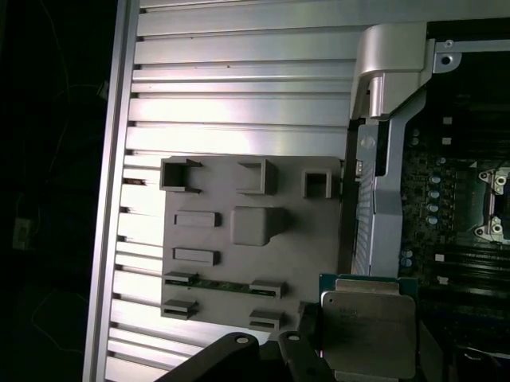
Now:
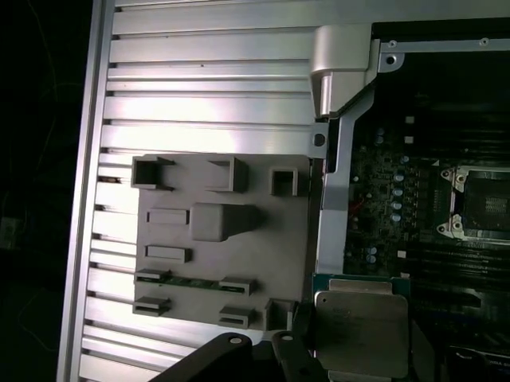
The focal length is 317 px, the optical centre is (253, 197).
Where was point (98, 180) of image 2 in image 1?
[123, 182]
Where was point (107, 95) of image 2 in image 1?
[131, 96]
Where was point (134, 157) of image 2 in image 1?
[162, 160]
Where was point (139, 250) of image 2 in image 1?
[166, 252]
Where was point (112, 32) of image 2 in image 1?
[137, 33]
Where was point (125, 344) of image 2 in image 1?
[152, 347]
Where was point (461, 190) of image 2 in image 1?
[501, 192]
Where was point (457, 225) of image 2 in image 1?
[497, 228]
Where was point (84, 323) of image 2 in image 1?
[110, 325]
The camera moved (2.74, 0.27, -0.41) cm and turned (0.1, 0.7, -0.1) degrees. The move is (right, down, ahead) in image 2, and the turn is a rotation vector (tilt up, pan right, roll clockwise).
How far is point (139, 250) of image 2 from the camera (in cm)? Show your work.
Same point in image 1: (166, 252)
Lens distortion: small
Corrected for the turn = (166, 252) rotated by (-0.1, -0.7, 0.1) degrees = (162, 253)
Parallax in x = 162 - 139 = 23 px
Pixels from centre = 162 - 253 = -91 px
Depth = (focal length * move right - pixels from centre * move ahead) / parallax = (317 * 2.74 - (-91) * (-0.41)) / 23 = (868.58 - 37.31) / 23 = 831.27 / 23 = 36.1 cm
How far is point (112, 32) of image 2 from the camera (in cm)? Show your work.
Same point in image 1: (137, 33)
Lens distortion: small
Corrected for the turn = (137, 33) rotated by (-0.1, -0.7, 0.1) degrees = (133, 33)
Parallax in x = 133 - 112 = 21 px
Pixels from centre = 133 - 253 = -120 px
Depth = (focal length * move right - pixels from centre * move ahead) / parallax = (317 * 2.74 - (-120) * (-0.41)) / 21 = (868.58 - 49.2) / 21 = 819.38 / 21 = 39.0 cm
